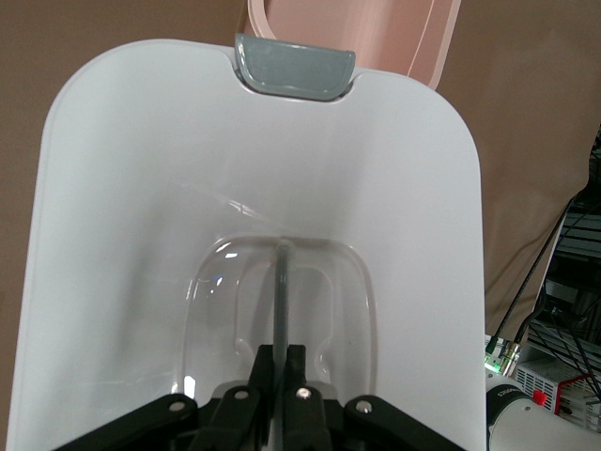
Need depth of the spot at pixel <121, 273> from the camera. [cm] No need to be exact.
18
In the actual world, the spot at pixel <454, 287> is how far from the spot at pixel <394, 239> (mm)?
42
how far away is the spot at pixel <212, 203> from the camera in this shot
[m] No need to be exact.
0.20
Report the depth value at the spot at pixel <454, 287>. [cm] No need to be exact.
20
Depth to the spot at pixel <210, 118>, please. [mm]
183
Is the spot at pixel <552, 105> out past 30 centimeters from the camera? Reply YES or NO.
YES
